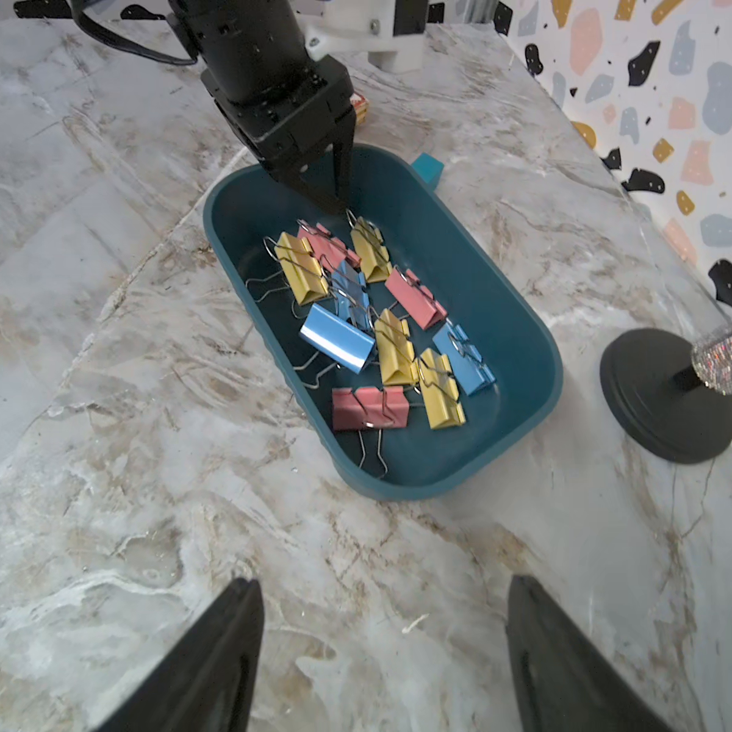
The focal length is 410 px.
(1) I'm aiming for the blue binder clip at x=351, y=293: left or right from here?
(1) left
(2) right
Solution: (1) left
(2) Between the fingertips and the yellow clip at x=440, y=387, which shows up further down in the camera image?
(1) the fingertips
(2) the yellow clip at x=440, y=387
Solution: (1) the fingertips
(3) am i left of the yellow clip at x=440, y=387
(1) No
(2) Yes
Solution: (2) Yes
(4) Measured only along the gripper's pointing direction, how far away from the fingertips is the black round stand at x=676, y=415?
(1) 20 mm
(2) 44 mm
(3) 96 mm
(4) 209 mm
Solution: (4) 209 mm
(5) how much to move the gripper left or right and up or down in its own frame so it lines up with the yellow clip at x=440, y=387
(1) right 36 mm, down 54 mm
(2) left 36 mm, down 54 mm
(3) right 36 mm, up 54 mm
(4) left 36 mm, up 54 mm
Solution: (1) right 36 mm, down 54 mm
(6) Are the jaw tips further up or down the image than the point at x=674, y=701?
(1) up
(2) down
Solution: (1) up
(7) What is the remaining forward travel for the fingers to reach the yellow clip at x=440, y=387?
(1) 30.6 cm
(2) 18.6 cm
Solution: (2) 18.6 cm
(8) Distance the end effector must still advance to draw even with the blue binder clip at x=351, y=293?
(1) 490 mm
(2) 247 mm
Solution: (2) 247 mm
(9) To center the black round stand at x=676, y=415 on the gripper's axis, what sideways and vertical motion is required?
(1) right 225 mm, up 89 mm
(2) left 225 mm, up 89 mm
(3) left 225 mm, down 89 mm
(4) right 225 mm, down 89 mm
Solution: (4) right 225 mm, down 89 mm
